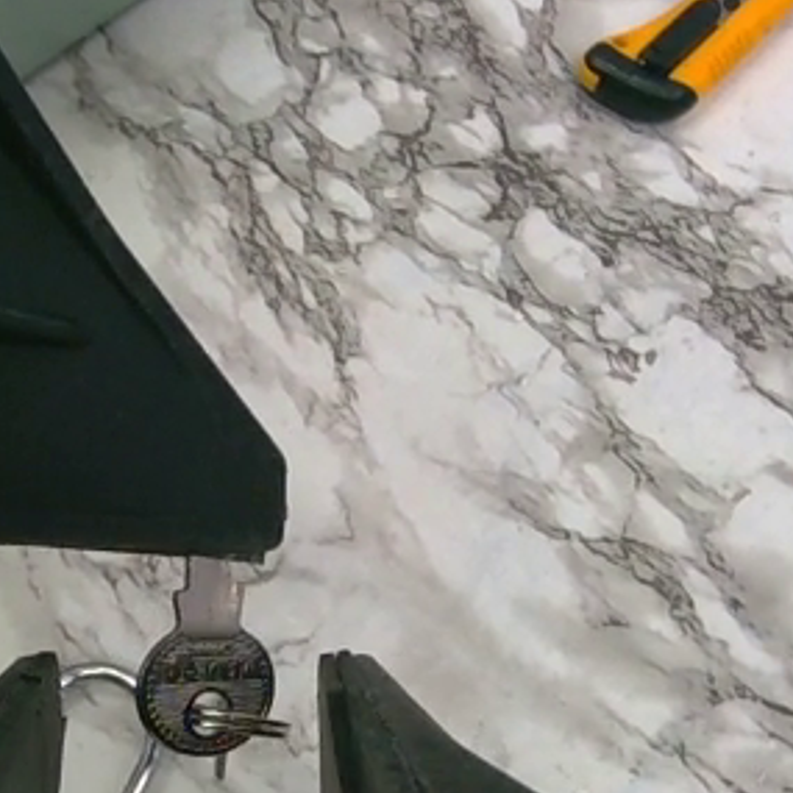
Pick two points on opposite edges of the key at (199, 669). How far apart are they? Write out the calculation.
Real size ≈ 1.8 cm
Edge pixels: (138, 697), (260, 643)
Size in pixels = √((260 - 138)² + (697 - 643)²) = 133 px
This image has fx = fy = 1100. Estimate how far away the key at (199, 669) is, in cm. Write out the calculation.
Depth = focal length · real size / size in pixels = 1100 · 1.8 / 133 = 14.9 cm
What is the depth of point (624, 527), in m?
0.336
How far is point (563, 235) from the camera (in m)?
0.366
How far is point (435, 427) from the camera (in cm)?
35.3
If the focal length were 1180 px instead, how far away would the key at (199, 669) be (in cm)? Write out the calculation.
Depth = focal length · real size / size in pixels = 1180 · 1.8 / 133 = 16.0 cm
